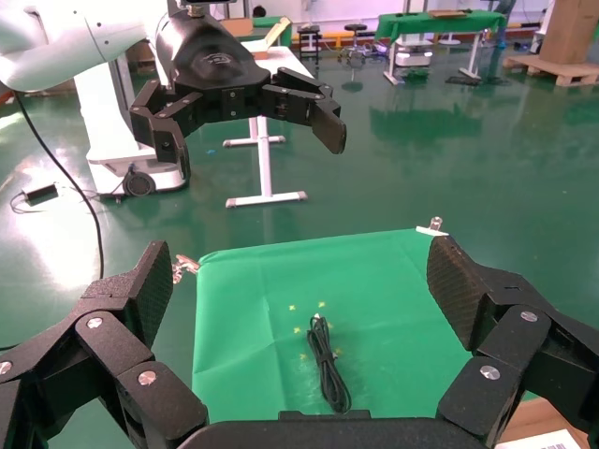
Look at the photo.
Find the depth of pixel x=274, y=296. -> 83.7 centimeters.
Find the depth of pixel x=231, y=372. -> 67.6 centimeters.
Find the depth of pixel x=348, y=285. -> 86.7 centimeters.
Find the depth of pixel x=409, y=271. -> 90.9 centimeters.
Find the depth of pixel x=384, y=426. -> 7.3 centimeters.
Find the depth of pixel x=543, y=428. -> 59.9 centimeters.
